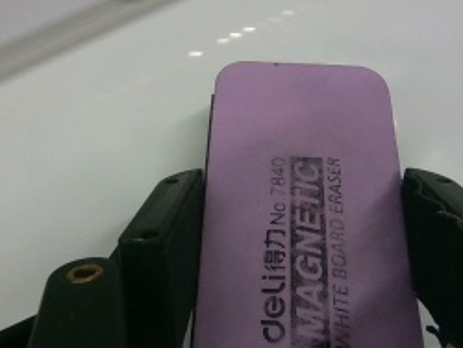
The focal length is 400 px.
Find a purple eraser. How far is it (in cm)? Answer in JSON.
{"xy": [310, 341], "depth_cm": 7.7}
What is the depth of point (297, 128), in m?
0.098
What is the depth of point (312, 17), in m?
0.165
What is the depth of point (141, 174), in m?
0.137
